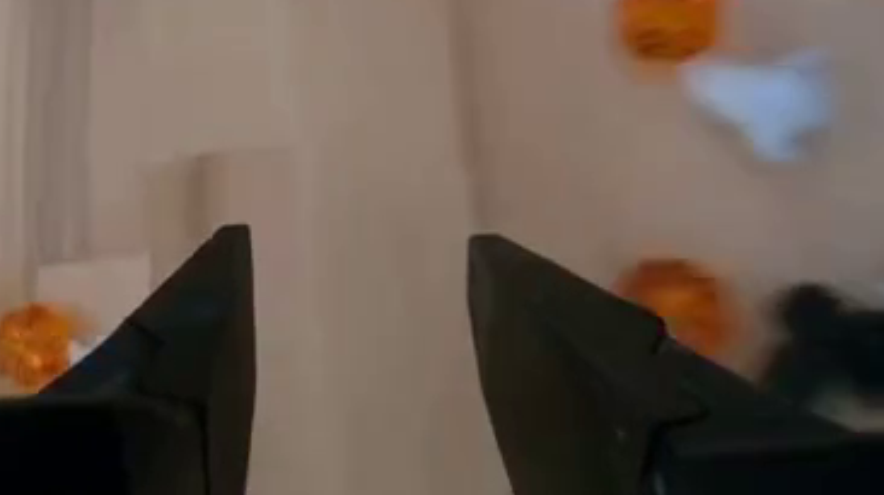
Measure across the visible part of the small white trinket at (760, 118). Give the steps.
Real size ≈ 1.9 cm
Edge pixels: (756, 65), (764, 157)
Apparent size = sqrt((764 - 756)^2 + (157 - 65)^2) = 92 px
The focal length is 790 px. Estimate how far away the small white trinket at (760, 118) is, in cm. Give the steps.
Depth = focal length * real size / apparent size = 790 * 1.9 / 92 = 16.3 cm
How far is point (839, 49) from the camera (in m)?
0.17
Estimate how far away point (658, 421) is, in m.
0.06
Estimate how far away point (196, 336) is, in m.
0.07
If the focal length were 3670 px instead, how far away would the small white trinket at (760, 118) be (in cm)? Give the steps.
Depth = focal length * real size / apparent size = 3670 * 1.9 / 92 = 75.8 cm
